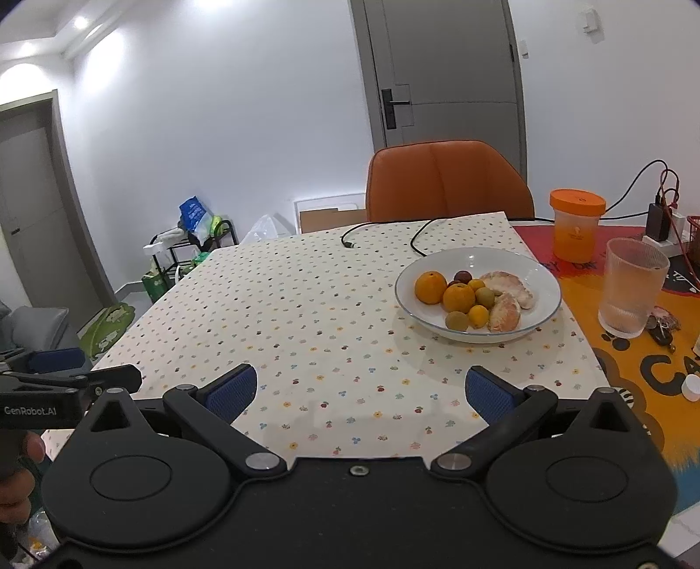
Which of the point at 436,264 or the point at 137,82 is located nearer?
the point at 436,264

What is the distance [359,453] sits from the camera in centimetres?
24.4

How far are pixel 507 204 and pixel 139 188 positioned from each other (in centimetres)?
240.0

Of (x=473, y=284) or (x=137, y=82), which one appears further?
(x=137, y=82)

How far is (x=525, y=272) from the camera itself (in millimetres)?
399

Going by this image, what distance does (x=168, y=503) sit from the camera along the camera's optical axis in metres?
0.039

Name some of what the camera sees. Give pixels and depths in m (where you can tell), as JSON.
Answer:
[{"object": "dotted tablecloth", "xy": [307, 314], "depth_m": 0.441}, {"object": "white bowl", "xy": [542, 314]}, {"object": "dark plum", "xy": [462, 276], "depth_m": 0.413}]

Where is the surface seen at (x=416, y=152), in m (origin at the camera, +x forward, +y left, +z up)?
(0.797, -0.149, 0.359)

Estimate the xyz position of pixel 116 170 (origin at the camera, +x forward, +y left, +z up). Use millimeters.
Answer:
(1885, 1881, 918)

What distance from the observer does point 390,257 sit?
0.557 meters

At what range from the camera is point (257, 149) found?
1.766 meters

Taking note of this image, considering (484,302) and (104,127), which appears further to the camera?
(104,127)

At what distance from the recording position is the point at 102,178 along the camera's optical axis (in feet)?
6.310

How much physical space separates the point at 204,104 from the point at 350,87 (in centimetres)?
92.2

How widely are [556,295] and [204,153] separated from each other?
6.901 ft

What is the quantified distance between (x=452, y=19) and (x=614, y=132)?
3.701 feet

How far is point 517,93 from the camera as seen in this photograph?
4.628 ft

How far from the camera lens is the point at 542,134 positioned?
1.302 meters
